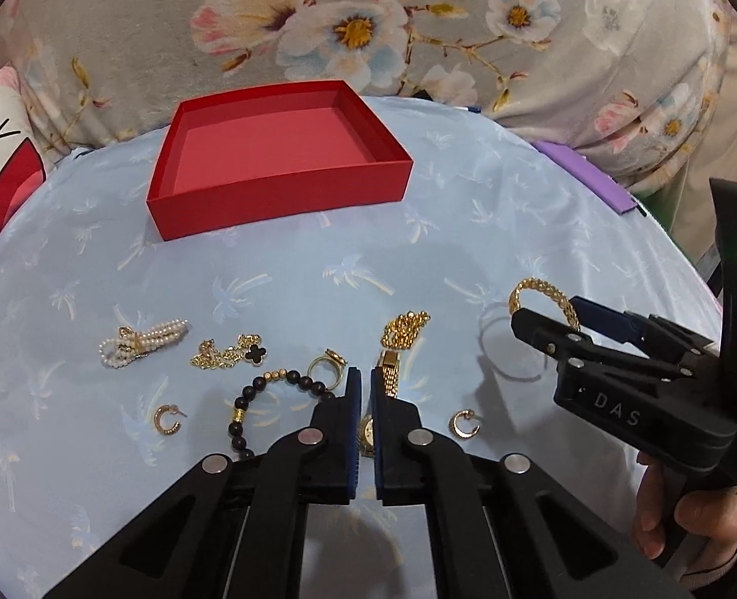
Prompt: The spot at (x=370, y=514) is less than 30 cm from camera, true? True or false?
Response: True.

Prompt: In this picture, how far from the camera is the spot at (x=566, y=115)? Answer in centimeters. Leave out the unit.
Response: 49.8

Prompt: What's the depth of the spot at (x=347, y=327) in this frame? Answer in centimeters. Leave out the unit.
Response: 20.2

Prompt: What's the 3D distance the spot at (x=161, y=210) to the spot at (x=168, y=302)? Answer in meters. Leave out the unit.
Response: 0.082

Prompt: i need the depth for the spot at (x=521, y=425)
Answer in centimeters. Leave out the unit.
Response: 16.7

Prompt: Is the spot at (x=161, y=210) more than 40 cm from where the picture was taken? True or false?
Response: False.

